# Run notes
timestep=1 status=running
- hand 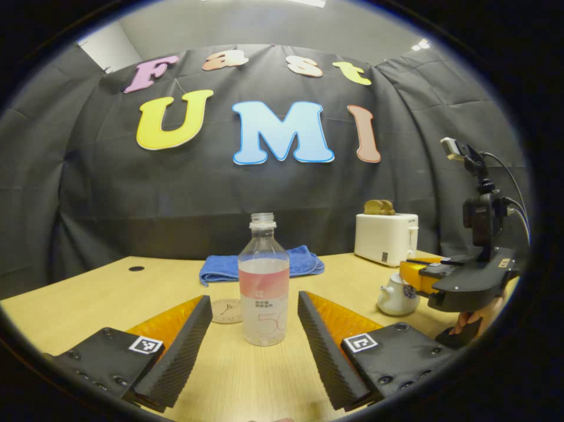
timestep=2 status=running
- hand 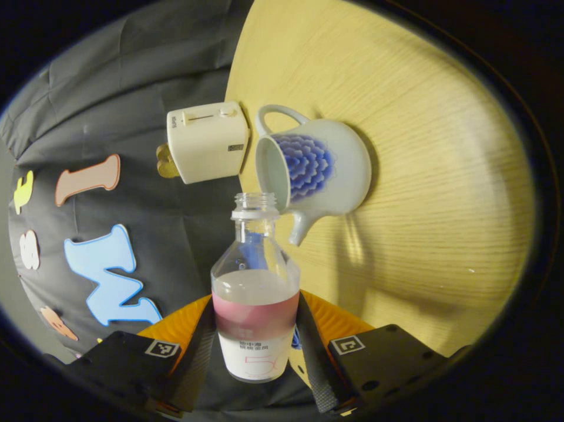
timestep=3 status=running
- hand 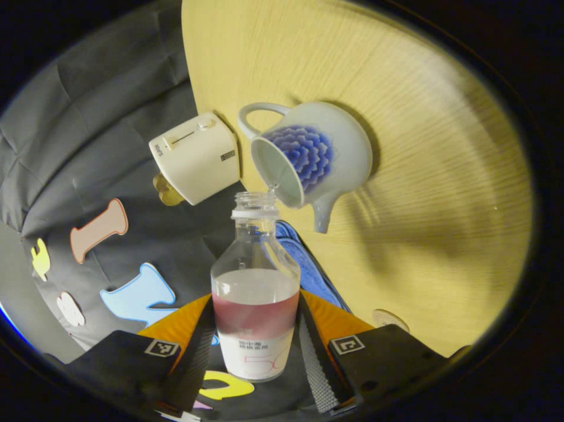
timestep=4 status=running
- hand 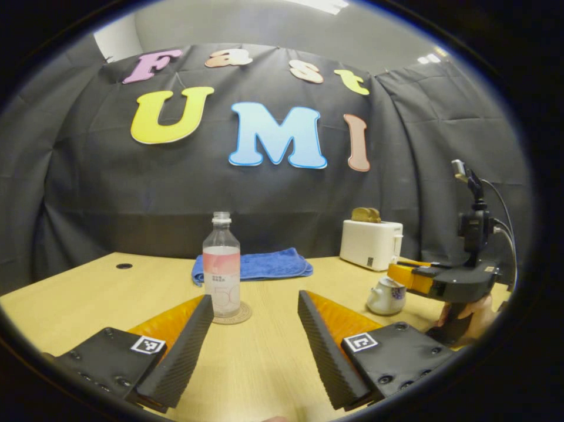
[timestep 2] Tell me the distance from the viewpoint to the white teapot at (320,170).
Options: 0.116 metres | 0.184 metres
0.116 metres
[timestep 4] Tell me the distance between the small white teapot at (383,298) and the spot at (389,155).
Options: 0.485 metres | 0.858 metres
0.858 metres
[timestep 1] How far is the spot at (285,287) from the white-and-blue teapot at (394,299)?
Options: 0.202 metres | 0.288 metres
0.202 metres
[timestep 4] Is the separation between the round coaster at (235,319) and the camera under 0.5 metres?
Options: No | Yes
Yes
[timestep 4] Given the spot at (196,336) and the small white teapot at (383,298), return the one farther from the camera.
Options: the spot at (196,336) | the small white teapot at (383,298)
the small white teapot at (383,298)
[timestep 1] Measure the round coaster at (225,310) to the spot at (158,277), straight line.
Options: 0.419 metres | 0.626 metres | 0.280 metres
0.280 metres
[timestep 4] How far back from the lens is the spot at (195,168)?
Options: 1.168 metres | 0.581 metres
0.581 metres
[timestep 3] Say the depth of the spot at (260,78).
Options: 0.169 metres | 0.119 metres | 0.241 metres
0.169 metres
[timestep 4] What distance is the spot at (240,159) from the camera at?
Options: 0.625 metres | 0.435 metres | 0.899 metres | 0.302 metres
0.625 metres
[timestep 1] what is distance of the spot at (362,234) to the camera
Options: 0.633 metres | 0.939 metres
0.633 metres
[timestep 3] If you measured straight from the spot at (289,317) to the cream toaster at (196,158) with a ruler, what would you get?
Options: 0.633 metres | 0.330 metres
0.330 metres
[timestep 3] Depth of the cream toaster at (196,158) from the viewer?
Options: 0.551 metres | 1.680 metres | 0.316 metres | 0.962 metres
0.316 metres
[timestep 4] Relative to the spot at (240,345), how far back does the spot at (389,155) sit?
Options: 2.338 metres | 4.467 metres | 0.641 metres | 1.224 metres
0.641 metres
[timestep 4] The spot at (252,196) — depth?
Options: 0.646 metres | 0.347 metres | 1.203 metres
0.646 metres
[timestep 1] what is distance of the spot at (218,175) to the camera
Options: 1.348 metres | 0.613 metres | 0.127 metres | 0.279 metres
0.613 metres
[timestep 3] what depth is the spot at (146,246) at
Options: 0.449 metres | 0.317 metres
0.449 metres
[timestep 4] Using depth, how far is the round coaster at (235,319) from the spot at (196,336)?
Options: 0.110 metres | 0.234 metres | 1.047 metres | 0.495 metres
0.234 metres
